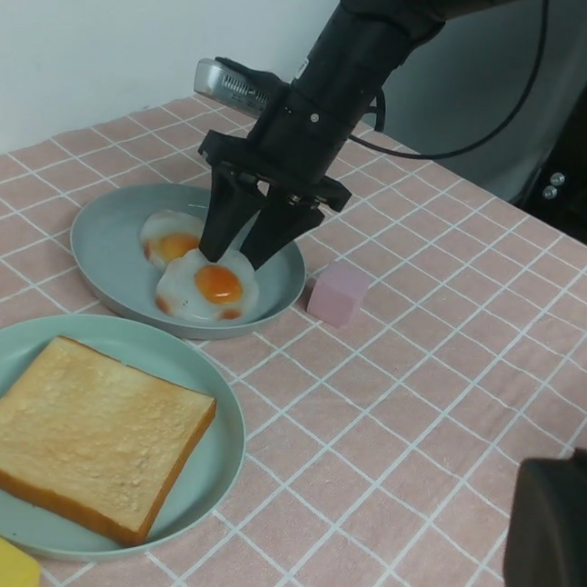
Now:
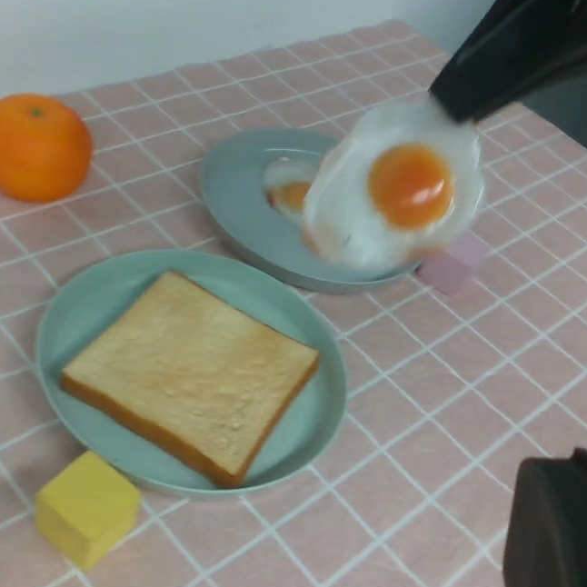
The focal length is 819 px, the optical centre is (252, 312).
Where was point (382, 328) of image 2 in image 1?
[276, 367]
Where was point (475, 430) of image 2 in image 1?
[373, 453]
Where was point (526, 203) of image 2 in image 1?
[404, 231]
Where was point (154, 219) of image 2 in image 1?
[40, 287]
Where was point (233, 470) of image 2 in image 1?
[136, 527]
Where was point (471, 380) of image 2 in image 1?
[365, 406]
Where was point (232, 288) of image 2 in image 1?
[123, 346]
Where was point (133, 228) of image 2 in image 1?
[19, 298]
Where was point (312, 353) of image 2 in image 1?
[208, 400]
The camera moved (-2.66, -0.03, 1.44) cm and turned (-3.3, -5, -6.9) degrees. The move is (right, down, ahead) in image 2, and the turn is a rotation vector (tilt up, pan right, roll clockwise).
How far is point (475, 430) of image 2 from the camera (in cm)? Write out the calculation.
Match in image 1: (373, 453)
Lens distortion: small
Corrected for the turn = (373, 453) rotated by (3.3, 5, 6.9) degrees = (430, 425)
Shift in x = 430 - 475 = -45 px
Pixels from centre = 430 - 252 = 178 px
Depth = (focal length × move right - pixels from centre × move ahead) / shift = (819 × (-2.66) - 178 × 1.44) / (-45) = (-2178.54 - 256.32) / (-45) = -2434.86 / (-45) = 54.1 cm
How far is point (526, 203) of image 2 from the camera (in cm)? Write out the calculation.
Match in image 1: (404, 231)
Lens distortion: small
Corrected for the turn = (404, 231) rotated by (3.3, 5, 6.9) degrees = (492, 205)
Shift in x = 492 - 526 = -34 px
Pixels from centre = 492 - 252 = 240 px
Depth = (focal length × move right - pixels from centre × move ahead) / shift = (819 × (-2.66) - 240 × 1.44) / (-34) = (-2178.54 - 345.6) / (-34) = -2524.14 / (-34) = 74.2 cm
